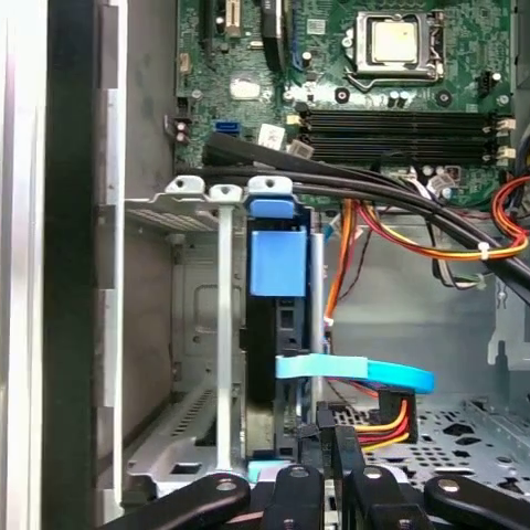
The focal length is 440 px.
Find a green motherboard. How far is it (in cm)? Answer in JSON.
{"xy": [226, 80], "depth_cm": 31.8}
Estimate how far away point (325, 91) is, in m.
0.319
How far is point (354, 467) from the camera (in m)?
0.115
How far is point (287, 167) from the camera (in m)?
0.248
